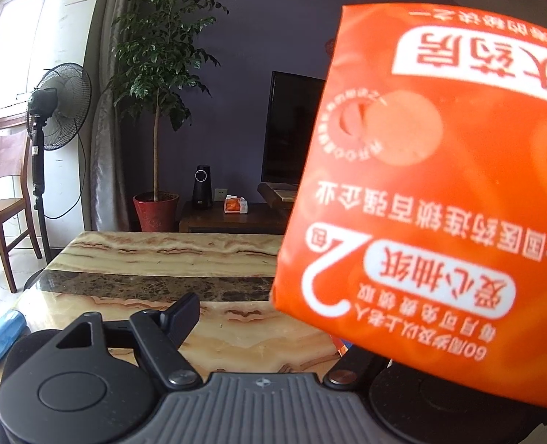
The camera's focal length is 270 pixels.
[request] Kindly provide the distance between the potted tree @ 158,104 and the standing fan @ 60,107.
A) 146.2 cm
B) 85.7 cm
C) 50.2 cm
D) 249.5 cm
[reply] C
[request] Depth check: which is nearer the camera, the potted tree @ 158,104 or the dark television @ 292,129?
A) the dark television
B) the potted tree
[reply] B
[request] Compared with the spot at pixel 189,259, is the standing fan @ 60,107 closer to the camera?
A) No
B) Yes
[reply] A
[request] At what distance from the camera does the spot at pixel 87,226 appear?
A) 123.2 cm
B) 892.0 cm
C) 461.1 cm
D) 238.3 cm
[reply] A
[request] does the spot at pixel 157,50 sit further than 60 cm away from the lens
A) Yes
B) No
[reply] A
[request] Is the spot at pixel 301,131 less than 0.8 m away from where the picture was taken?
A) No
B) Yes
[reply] A
